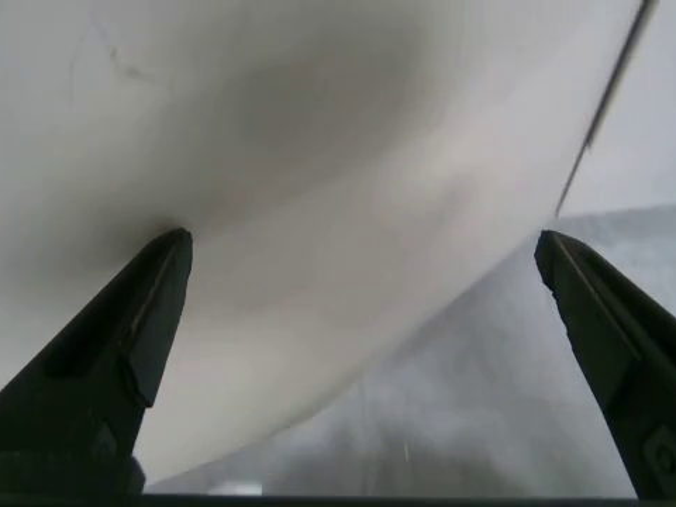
Q: is the surface at (327, 431) further away than 2000 millimeters from cam
(yes/no)
A: No
Q: Please determine how far apart the surface at (355, 409) and the surface at (327, 431) are. A rough figure will do. Reply in plain English.
A: About 58 millimeters apart.
Q: How far is the surface at (375, 413) from the surface at (524, 295)? A rough figure will do. Reply in plain English.
A: Just about 276 millimeters.
Q: distance from the surface at (423, 416) to the surface at (454, 427)? A rough figure will do. Reply in plain English.
A: They're about 45 millimeters apart.
